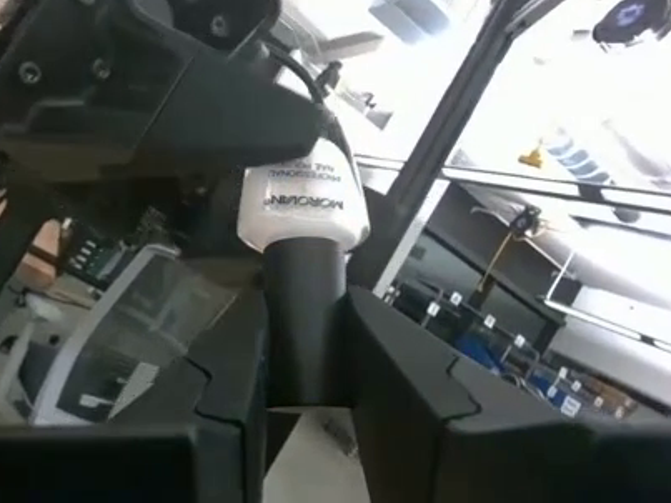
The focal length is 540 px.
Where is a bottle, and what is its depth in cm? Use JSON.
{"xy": [302, 207], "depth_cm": 10.7}
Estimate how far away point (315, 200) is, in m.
0.108
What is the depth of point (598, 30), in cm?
254.0
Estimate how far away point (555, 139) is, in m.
3.186
